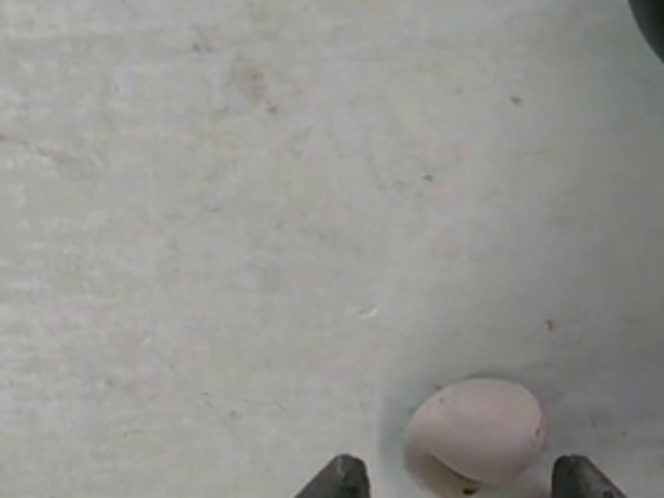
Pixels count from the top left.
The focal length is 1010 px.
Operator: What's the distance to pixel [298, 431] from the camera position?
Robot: 6.2 inches
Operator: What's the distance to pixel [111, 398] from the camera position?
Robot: 6.3 inches
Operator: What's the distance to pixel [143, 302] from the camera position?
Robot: 6.0 inches
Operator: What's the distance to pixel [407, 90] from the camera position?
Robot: 5.3 inches
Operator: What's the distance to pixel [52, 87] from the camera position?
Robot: 5.6 inches
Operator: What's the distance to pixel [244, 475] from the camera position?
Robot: 6.4 inches
